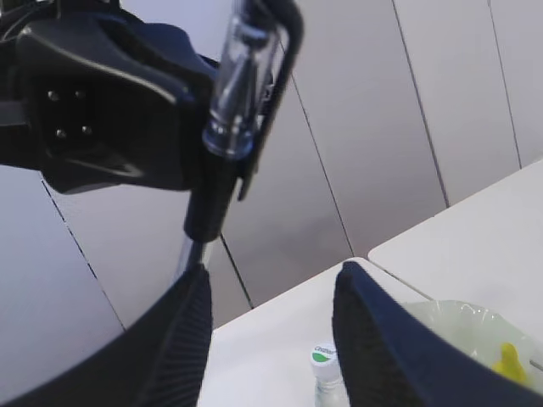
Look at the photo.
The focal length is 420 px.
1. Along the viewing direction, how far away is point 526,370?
0.478 metres
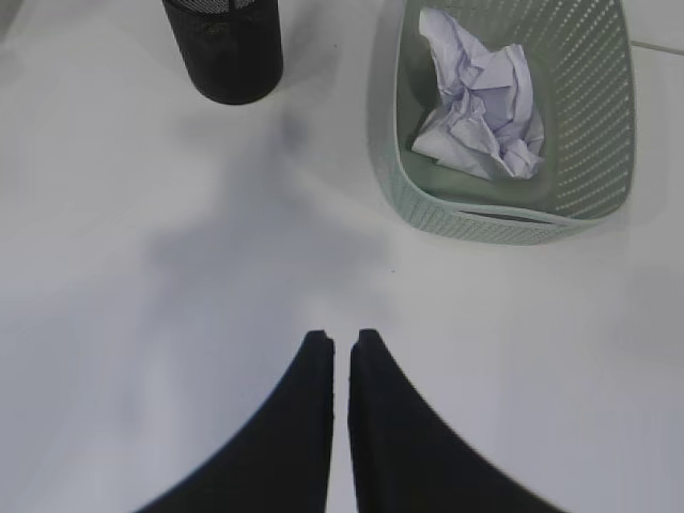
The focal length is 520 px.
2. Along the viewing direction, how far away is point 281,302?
0.379 metres
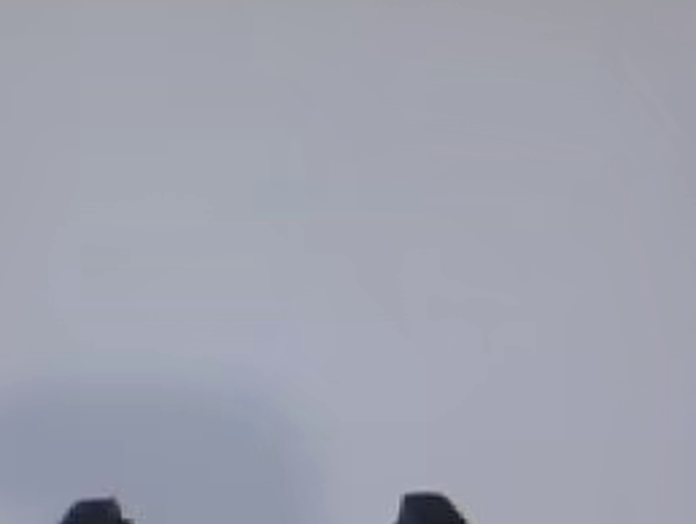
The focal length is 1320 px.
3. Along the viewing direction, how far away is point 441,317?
0.418 metres
